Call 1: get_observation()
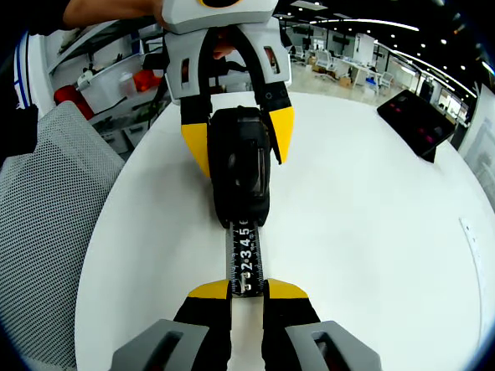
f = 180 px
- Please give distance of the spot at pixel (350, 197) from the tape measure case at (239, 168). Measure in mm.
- 137 mm
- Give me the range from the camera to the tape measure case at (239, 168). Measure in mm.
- 119 mm
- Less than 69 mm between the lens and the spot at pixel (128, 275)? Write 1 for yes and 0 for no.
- 0
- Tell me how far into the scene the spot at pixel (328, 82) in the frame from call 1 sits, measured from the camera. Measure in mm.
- 3022 mm
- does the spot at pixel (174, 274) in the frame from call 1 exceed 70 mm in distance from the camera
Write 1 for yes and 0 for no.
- 1
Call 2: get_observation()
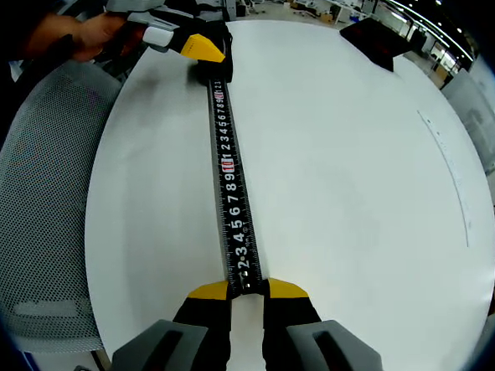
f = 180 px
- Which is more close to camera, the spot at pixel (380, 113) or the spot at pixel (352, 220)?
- the spot at pixel (352, 220)
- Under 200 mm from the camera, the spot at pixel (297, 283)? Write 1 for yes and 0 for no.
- 1
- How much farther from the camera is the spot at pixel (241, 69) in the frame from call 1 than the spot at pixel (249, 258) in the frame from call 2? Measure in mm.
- 746 mm
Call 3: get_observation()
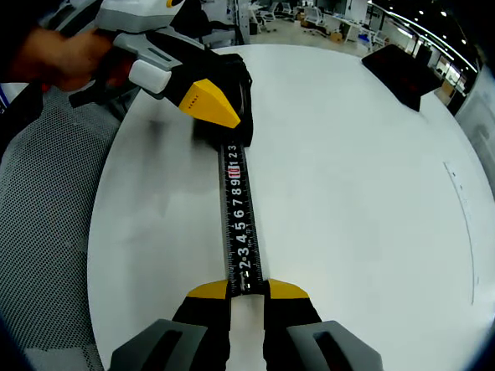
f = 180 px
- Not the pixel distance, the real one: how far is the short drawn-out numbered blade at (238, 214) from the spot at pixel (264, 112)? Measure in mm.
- 145 mm
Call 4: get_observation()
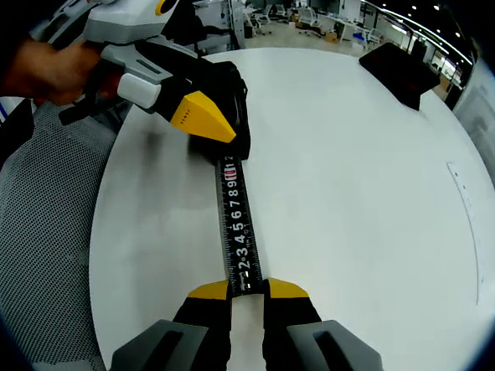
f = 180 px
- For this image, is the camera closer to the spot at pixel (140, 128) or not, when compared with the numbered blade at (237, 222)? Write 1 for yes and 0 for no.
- 0
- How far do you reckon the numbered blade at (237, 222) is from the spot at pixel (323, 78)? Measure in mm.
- 298 mm
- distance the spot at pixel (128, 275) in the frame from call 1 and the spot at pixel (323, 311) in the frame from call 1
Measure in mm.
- 171 mm
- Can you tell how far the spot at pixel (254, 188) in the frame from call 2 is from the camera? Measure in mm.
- 153 mm
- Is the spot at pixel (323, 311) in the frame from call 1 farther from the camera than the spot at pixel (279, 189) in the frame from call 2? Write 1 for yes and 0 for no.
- 0
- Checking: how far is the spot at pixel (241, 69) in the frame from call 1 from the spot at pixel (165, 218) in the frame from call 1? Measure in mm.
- 982 mm
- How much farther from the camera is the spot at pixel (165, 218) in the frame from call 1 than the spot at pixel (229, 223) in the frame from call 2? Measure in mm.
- 49 mm
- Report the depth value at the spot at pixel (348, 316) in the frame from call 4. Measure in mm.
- 99 mm
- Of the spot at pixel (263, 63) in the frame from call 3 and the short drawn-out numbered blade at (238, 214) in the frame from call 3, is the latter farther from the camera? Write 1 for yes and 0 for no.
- 0
